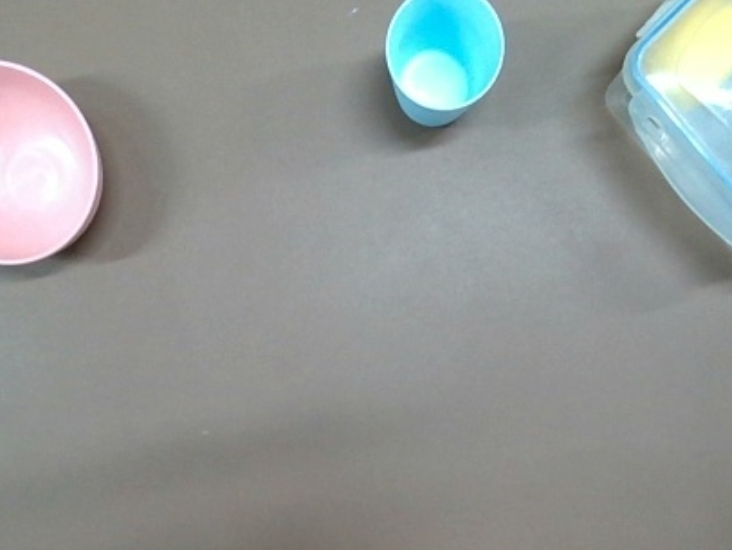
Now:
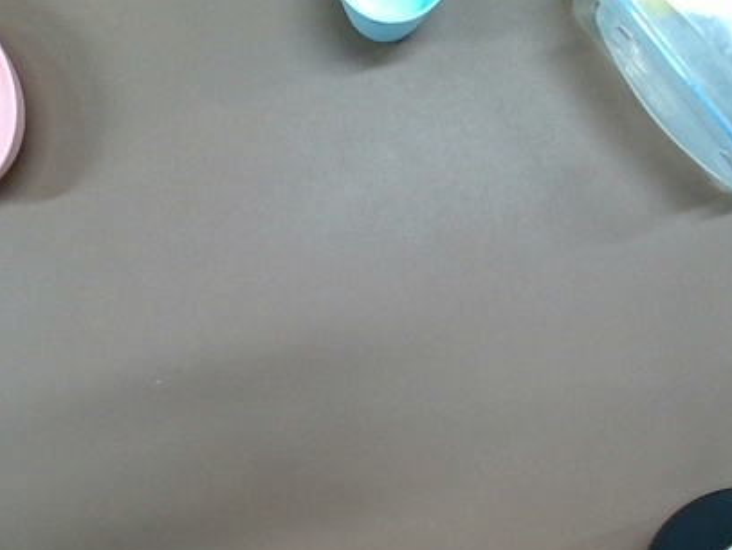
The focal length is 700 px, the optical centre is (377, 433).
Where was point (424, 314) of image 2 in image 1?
[462, 375]
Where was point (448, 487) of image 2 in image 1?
[481, 543]
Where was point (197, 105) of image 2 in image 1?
[258, 179]
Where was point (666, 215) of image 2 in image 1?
[694, 288]
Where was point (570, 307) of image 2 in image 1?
[602, 372]
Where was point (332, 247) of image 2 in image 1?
[377, 311]
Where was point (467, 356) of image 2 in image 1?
[503, 416]
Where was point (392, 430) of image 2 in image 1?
[428, 485]
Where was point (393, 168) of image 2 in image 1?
[437, 239]
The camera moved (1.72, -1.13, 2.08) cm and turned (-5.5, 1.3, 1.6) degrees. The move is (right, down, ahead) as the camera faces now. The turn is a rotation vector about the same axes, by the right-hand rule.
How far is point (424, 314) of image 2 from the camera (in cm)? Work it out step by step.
In image 1: (462, 375)
Lens distortion: small
Without the rotation = (462, 375) rotated by (5.5, -1.3, -1.6) degrees = (444, 305)
Parallax in x = 444 − 424 = 20 px
Pixels from centre = 444 − 377 = 67 px
Depth = (focal length × move right − pixels from centre × move ahead) / parallax = (700 × 1.72 − 67 × 2.08) / 20 = (1204 − 139.36) / 20 = 1064.64 / 20 = 53.2 cm
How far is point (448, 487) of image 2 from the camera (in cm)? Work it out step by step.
In image 1: (481, 543)
Lens distortion: small
Without the rotation = (481, 543) rotated by (5.5, -1.3, -1.6) degrees = (466, 472)
Parallax in x = 466 − 448 = 18 px
Pixels from centre = 466 − 377 = 89 px
Depth = (focal length × move right − pixels from centre × move ahead) / parallax = (700 × 1.72 − 89 × 2.08) / 18 = (1204 − 185.12) / 18 = 1018.88 / 18 = 56.6 cm
